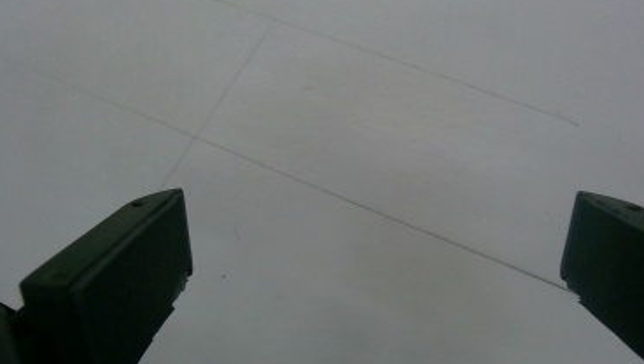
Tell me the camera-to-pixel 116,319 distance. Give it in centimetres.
Pixel 116,319 is at a depth of 7 cm.

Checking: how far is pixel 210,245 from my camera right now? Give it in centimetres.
The z-distance from the camera to pixel 210,245 is 18 cm.

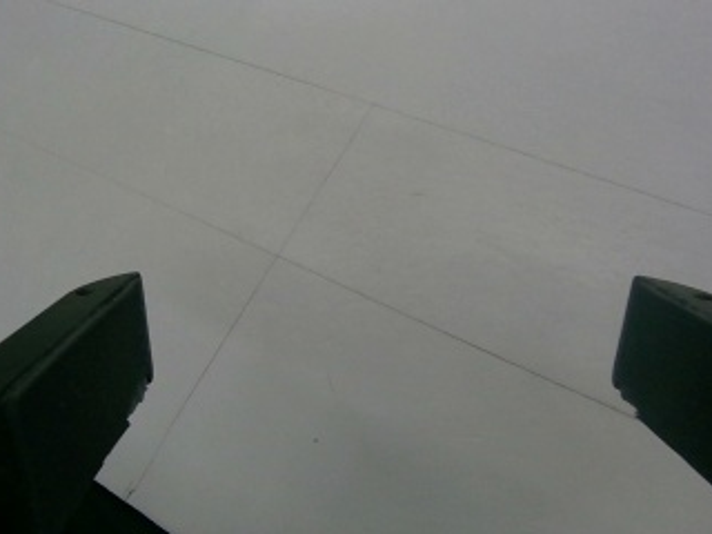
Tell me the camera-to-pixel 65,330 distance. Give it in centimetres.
Pixel 65,330 is at a depth of 7 cm.

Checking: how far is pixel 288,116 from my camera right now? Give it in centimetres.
The z-distance from the camera to pixel 288,116 is 24 cm.

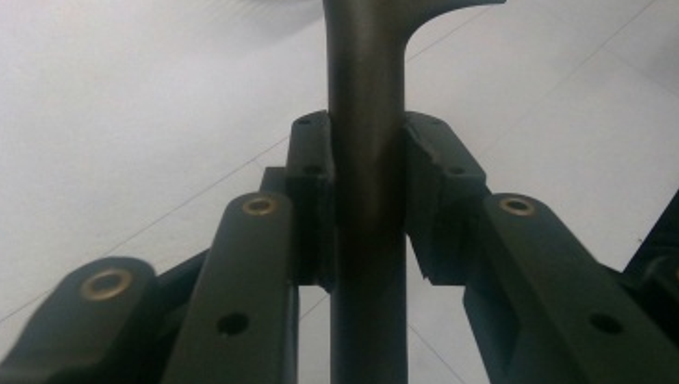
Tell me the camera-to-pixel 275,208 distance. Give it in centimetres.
Pixel 275,208 is at a depth of 8 cm.

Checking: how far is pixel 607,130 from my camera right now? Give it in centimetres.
The z-distance from the camera to pixel 607,130 is 30 cm.

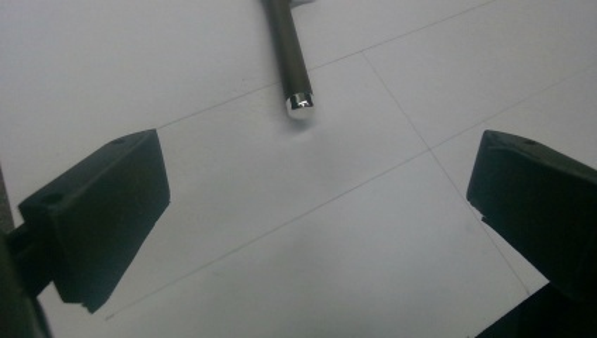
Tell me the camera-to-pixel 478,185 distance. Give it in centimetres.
Pixel 478,185 is at a depth of 8 cm.

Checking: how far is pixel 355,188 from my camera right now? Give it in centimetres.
The z-distance from the camera to pixel 355,188 is 20 cm.

